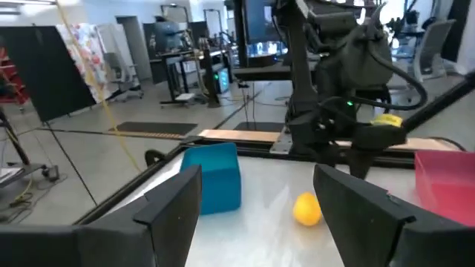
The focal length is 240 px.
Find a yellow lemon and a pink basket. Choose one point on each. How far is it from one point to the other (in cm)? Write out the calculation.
Yellow lemon: pixel (307, 211), depth ≈ 39.3 cm
Pink basket: pixel (444, 167), depth ≈ 44.9 cm
Difference across the image ≈ 28.2 cm
Depth difference = 44.9 - 39.3 = 5.6 cm
Distance = sqrt(difference across the image^2 + depth difference^2) = sqrt(28.2^2 + 5.6^2) = 28.8 cm
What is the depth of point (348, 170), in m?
0.546
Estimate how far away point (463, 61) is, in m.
3.595
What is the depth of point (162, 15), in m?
4.635
